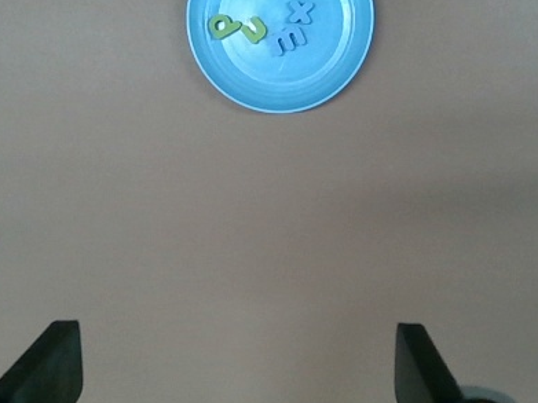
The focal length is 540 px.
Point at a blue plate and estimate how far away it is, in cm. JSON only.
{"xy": [281, 4], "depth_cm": 58.3}
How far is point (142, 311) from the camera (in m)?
0.657
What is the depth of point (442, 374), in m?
0.119
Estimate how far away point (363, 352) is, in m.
0.650
